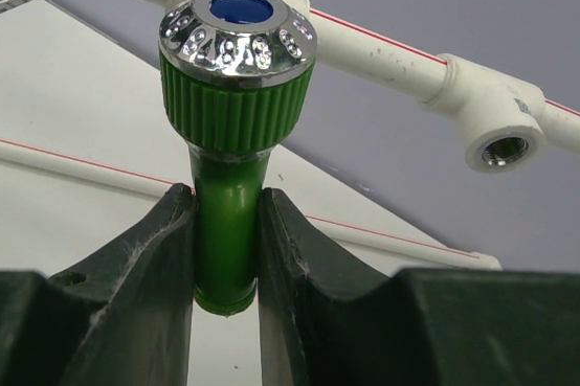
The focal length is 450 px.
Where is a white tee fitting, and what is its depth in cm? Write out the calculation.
Position in the image: (494, 104)
Edges: (467, 164), (501, 73)
Span in the image = sqrt((501 - 467)^2 + (164 - 73)^2) = 97 px
True span: about 5.4 cm
Depth = focal length * true span / span in the image = 450 * 5.4 / 97 = 25.1 cm
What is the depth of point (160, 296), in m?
0.076
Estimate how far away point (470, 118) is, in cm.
23.3
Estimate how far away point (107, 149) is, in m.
0.618
